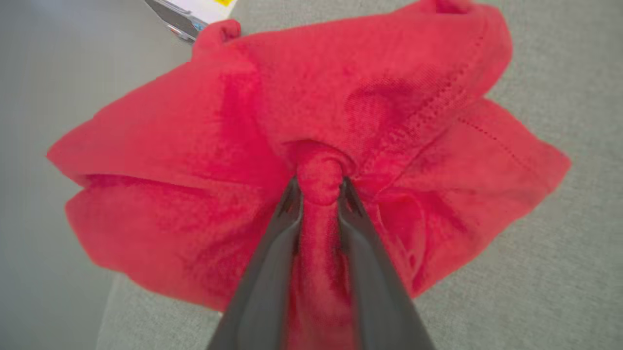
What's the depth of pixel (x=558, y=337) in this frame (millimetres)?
Maybe 111 mm.
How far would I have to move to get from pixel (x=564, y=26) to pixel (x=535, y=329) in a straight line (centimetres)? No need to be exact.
18 cm or so.
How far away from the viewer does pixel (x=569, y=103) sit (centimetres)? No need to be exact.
Pixel (x=569, y=103) sits about 13 cm away.
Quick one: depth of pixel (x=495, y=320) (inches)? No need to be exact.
Maybe 5 in.
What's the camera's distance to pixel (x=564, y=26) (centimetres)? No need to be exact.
It's about 14 cm away.
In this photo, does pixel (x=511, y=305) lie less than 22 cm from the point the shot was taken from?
yes
